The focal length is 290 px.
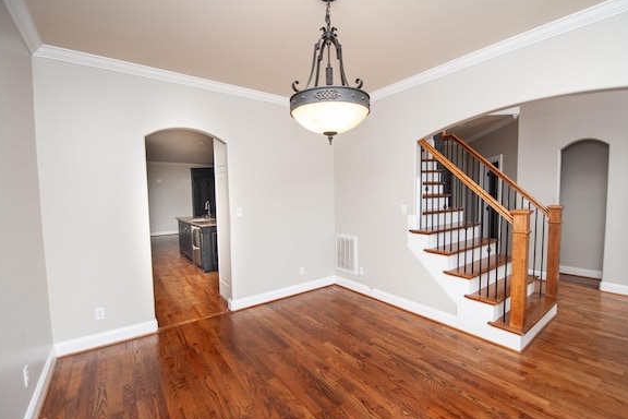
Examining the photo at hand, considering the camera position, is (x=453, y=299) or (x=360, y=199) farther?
(x=360, y=199)

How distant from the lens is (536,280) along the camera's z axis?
3.68m

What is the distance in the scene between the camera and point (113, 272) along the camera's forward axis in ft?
9.70

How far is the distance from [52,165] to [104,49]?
3.70 feet

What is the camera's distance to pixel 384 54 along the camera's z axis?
2717mm

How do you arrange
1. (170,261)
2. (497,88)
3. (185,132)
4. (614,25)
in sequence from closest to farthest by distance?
(614,25)
(497,88)
(185,132)
(170,261)

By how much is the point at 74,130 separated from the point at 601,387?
4791mm

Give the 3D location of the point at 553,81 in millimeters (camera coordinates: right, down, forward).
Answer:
(1890, -1010, 2212)

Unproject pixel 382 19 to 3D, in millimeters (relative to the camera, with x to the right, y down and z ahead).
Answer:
(518, -1434, 2170)

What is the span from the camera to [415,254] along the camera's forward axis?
133 inches

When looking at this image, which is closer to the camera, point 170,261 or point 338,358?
point 338,358

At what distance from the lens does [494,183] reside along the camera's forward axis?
6.38m

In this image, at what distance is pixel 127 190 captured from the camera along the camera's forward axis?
9.85 ft

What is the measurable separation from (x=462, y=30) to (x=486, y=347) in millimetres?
2770

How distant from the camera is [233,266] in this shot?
12.1 feet

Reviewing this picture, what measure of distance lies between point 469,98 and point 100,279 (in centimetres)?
400

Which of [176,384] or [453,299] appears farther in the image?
[453,299]

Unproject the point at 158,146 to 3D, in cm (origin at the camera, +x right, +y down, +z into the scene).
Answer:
(-377, -152, 720)

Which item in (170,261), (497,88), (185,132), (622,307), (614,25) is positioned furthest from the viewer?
(170,261)

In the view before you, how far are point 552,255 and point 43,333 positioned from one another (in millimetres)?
5239

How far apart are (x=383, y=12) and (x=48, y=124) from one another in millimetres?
2965

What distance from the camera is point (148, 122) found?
122 inches

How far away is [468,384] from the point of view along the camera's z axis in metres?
2.11
